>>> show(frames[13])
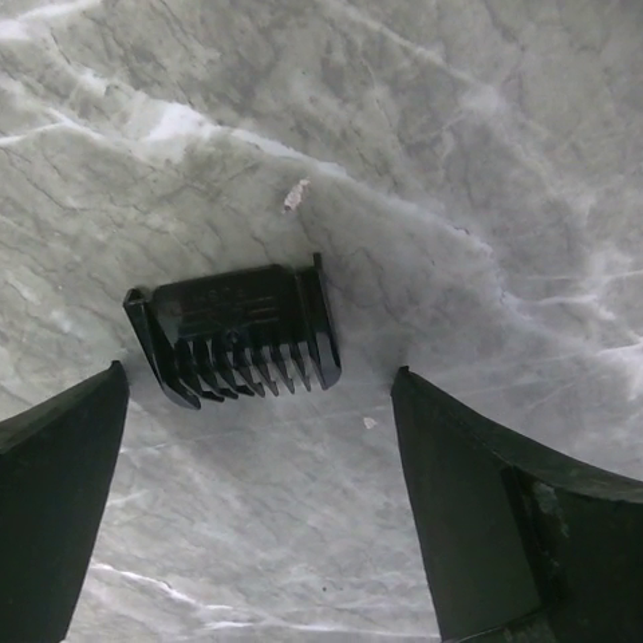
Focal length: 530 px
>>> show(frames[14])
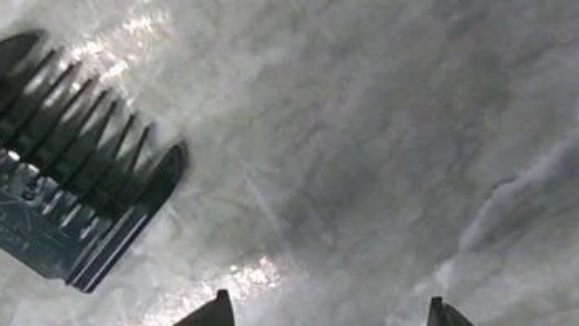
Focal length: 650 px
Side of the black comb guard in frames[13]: left.
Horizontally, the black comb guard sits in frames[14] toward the left.
